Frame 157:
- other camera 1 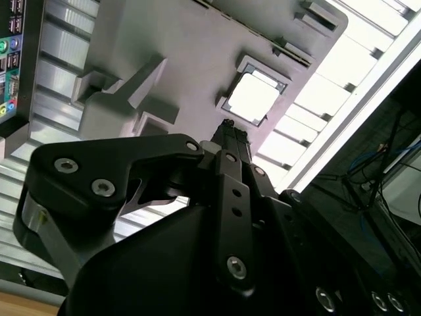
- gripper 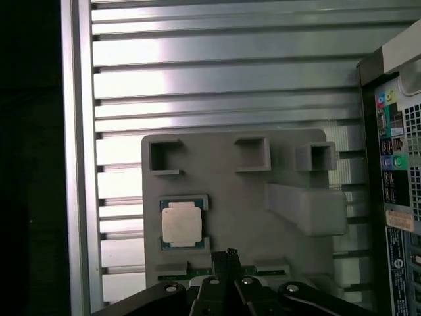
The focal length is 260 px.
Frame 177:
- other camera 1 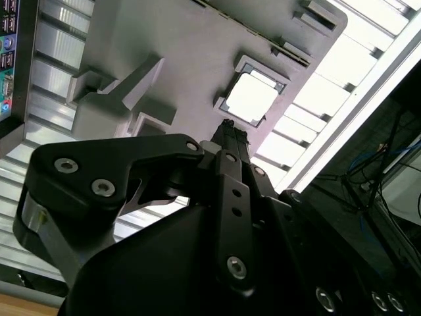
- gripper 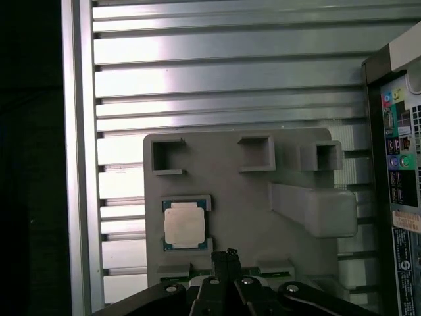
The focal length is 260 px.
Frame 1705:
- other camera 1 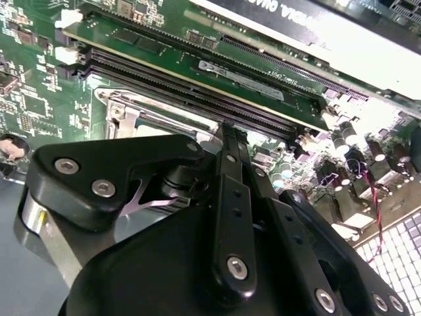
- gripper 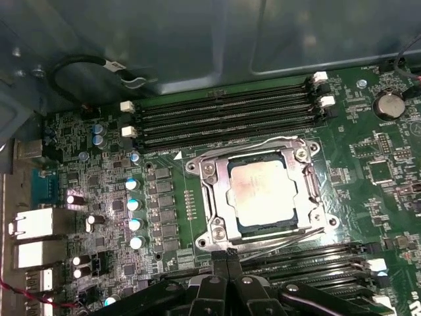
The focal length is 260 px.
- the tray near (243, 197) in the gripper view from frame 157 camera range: 0.304 m
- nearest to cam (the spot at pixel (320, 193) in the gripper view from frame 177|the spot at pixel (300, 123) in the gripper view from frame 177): the spot at pixel (320, 193) in the gripper view from frame 177
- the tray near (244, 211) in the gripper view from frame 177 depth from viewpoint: 0.298 m
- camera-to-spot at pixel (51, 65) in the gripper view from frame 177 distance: 1.112 m
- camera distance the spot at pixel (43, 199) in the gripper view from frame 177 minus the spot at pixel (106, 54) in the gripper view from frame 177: 0.788 m
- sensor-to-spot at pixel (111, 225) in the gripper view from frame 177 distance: 0.302 m
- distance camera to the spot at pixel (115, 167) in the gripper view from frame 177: 0.307 m
